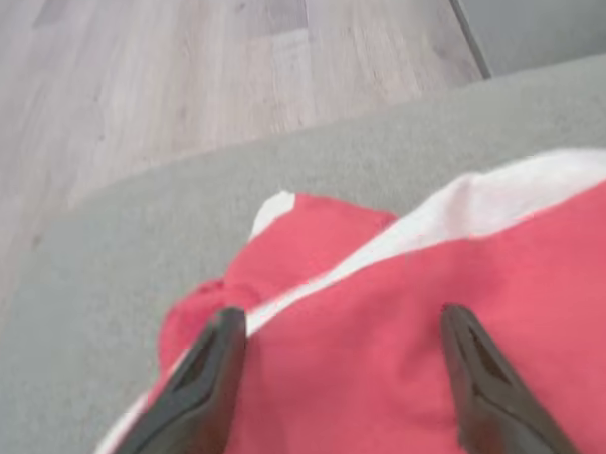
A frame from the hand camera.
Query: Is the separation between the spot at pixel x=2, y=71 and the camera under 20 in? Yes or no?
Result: no
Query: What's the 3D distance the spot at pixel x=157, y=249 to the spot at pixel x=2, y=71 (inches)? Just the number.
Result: 46.1
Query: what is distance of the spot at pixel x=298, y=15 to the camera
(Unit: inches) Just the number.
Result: 41.3
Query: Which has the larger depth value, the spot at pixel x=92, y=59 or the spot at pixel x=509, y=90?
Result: spot at pixel x=92, y=59
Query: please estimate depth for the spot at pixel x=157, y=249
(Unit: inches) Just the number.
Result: 10.1
